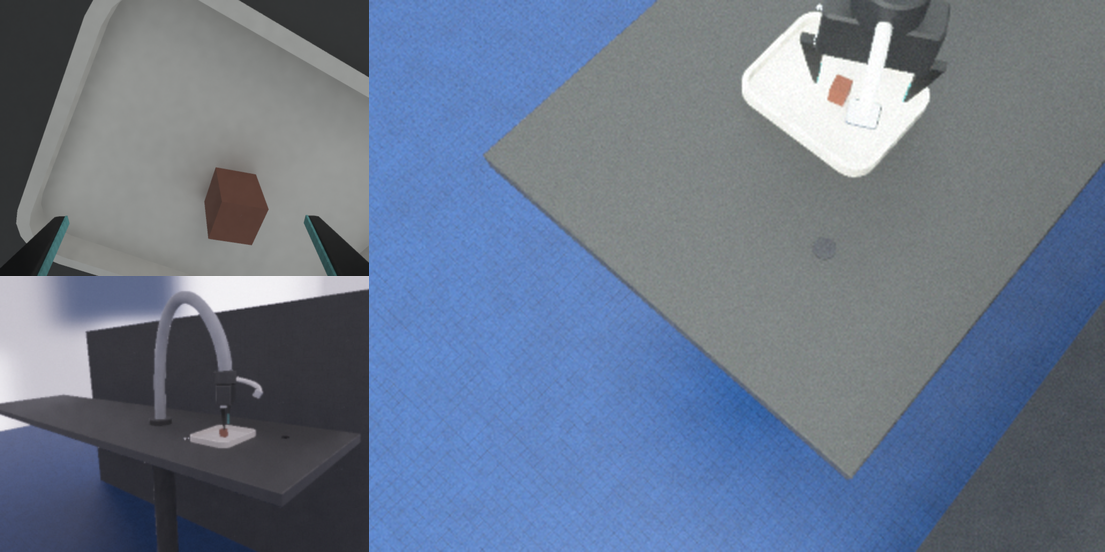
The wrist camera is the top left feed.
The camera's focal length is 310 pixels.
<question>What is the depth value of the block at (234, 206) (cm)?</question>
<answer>~12.6 cm</answer>
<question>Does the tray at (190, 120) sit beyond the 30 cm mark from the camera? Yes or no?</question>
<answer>No</answer>
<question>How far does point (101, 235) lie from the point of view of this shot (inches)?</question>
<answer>~6.5 in</answer>
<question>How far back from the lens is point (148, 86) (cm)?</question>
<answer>~12.5 cm</answer>
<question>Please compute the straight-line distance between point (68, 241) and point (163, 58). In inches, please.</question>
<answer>~4.2 in</answer>
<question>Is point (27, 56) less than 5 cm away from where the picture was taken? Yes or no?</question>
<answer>No</answer>
